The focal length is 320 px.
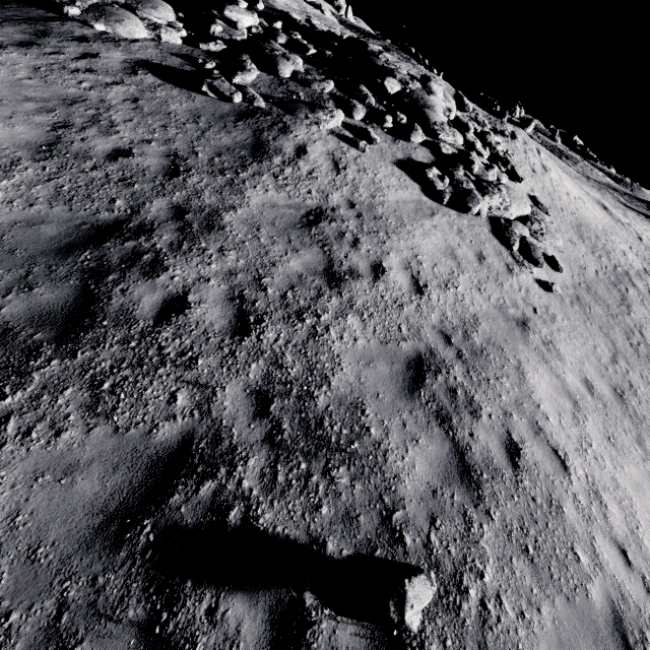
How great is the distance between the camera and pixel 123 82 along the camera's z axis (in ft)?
26.6

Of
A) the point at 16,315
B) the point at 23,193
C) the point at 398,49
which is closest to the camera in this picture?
the point at 16,315

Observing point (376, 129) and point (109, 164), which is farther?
point (376, 129)

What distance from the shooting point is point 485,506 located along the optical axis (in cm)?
448

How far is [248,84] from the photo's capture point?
9.84 m

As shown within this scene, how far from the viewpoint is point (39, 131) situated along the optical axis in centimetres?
631

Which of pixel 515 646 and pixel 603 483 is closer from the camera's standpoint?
pixel 515 646

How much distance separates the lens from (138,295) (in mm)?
4844

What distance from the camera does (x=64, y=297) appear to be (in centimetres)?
452

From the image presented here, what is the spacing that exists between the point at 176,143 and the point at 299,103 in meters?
4.39

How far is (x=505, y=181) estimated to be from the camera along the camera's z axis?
12648 millimetres

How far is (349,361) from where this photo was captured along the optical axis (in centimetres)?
537

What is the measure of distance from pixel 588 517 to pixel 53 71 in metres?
13.8

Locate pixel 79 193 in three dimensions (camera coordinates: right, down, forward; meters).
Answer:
(-4.37, -2.34, 5.79)

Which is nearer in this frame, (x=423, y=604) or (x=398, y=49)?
(x=423, y=604)

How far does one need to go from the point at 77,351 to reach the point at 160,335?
957 millimetres

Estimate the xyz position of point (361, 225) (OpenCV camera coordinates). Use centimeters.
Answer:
(88, -241, 791)

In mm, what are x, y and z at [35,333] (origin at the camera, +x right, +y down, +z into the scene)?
(-3659, 109, 4102)

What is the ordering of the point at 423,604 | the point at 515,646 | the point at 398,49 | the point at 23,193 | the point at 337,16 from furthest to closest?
1. the point at 337,16
2. the point at 398,49
3. the point at 23,193
4. the point at 515,646
5. the point at 423,604

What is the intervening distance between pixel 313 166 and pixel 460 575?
8.76 m

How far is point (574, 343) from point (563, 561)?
6.23 m

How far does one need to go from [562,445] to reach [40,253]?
919cm

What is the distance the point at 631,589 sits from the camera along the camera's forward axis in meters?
4.52
